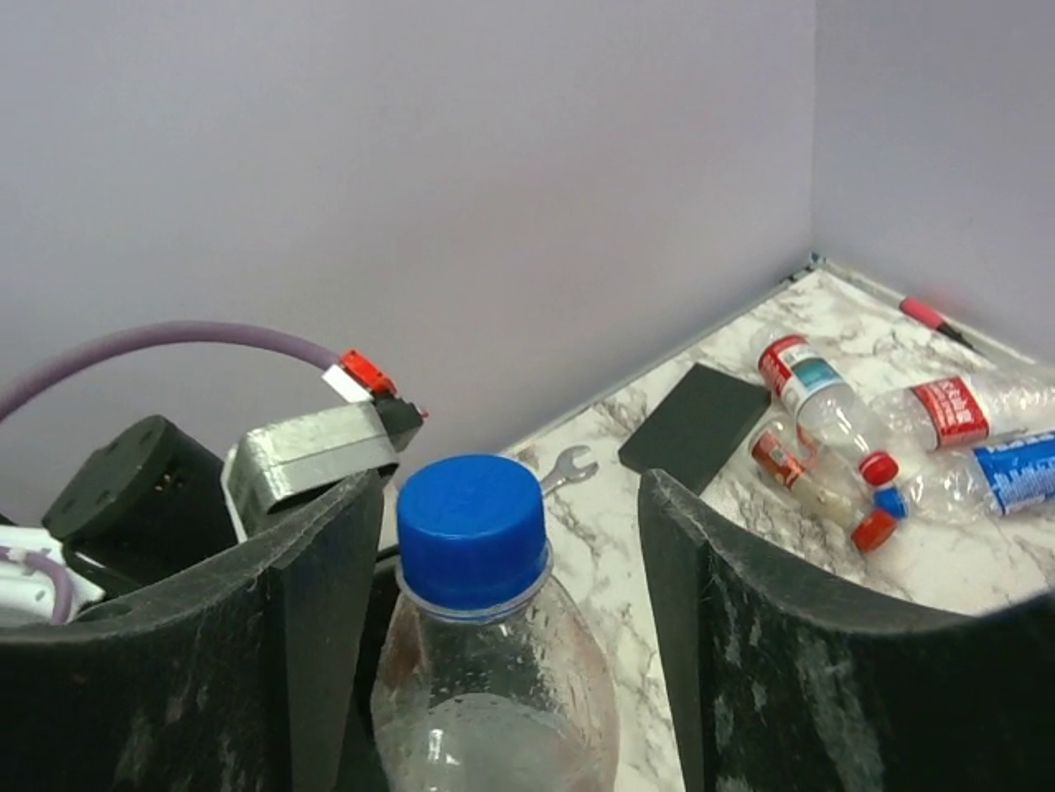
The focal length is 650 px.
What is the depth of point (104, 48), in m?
0.450
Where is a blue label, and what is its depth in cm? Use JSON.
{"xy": [1019, 466], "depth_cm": 56.8}
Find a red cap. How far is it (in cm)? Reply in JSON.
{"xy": [877, 527], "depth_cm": 57.6}
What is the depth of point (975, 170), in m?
0.648
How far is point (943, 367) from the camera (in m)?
0.717
